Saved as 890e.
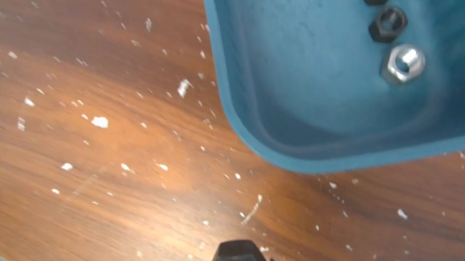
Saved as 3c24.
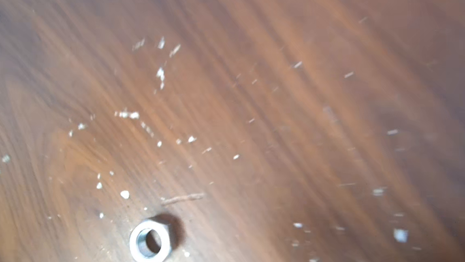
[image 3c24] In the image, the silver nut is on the left.
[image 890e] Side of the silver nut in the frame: right.
